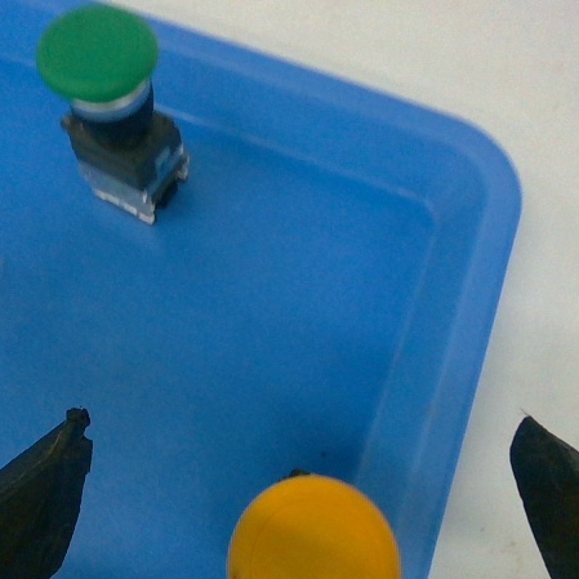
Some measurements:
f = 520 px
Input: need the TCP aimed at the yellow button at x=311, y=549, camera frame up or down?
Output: Shift down, then it points at the yellow button at x=311, y=549.
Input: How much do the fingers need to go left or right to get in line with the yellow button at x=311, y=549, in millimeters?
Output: It's 3 millimetres right.
